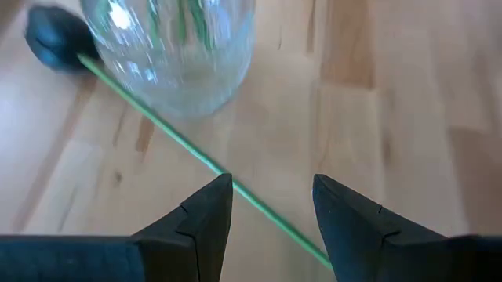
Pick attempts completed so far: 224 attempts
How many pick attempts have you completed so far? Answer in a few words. 224 attempts
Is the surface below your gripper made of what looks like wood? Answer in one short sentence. Yes, the surface looks like wood.
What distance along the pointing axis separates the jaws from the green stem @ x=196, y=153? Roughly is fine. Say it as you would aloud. Four centimetres.
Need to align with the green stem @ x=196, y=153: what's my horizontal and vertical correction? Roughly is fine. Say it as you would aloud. Four centimetres left and zero centimetres up.
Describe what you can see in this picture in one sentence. My dark gripper fingers are above a light wooden surface, where a long thin green stem with a dark, blurry end lies beside a clear glass container with green strips visible in it.
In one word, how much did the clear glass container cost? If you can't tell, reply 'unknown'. Unknown
